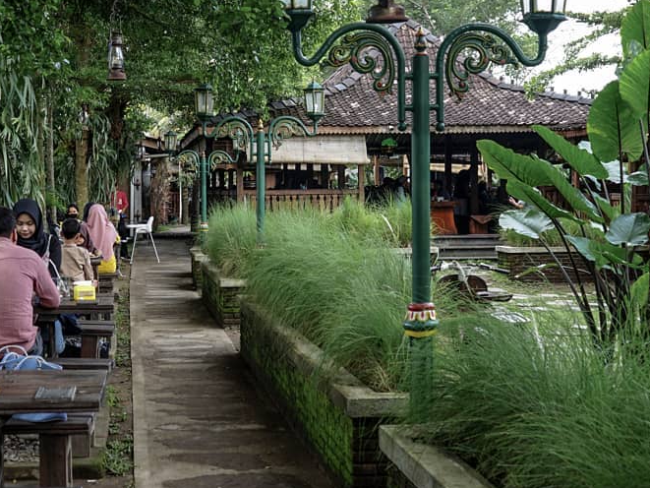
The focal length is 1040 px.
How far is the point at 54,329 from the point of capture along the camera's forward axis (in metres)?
7.47

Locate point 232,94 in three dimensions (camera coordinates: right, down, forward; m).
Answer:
(-1.37, -2.21, 15.54)

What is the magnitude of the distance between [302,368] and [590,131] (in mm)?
2562

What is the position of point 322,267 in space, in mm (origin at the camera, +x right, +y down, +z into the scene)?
(-22, 177, 7923)

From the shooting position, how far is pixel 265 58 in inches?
558

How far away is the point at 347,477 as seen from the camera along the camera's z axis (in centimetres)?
571

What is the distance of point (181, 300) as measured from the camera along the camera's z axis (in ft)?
54.3

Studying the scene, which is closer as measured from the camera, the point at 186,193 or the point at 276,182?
the point at 276,182

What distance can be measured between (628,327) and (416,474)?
1.12m

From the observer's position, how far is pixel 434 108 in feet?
21.7

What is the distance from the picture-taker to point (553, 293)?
16.9m

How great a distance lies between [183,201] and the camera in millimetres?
54101

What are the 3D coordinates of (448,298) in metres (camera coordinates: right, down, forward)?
(0.79, 0.35, 6.54)

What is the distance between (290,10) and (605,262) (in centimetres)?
256

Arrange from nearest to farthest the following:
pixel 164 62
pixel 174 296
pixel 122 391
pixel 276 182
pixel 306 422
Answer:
pixel 306 422, pixel 122 391, pixel 174 296, pixel 164 62, pixel 276 182

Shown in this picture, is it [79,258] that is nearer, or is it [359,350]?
[359,350]

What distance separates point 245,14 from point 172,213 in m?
48.8

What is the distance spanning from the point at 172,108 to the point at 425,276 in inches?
1130

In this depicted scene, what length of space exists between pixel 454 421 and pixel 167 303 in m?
12.3

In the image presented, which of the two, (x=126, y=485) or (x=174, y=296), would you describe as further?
(x=174, y=296)

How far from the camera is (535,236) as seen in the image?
5686mm

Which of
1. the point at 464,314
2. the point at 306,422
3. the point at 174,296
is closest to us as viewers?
the point at 464,314

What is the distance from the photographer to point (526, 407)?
371 centimetres
